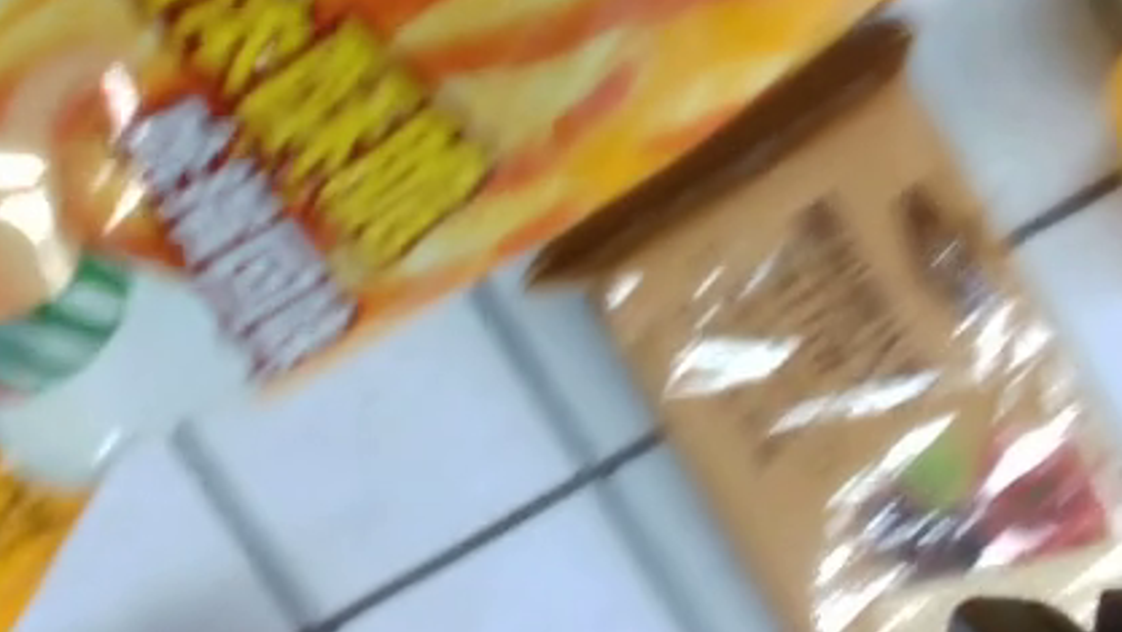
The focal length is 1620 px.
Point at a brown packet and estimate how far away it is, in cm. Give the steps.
Location: (848, 361)
Opposite edges: (730, 535), (1043, 320)
Size in pixels = sqrt((1043 - 730)^2 + (535 - 320)^2) = 380 px
Real size ≈ 5.2 cm
Depth = focal length * real size / size in pixels = 1620 * 5.2 / 380 = 22.2 cm
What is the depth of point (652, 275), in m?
0.22
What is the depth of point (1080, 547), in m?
0.23
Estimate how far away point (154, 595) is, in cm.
24.5
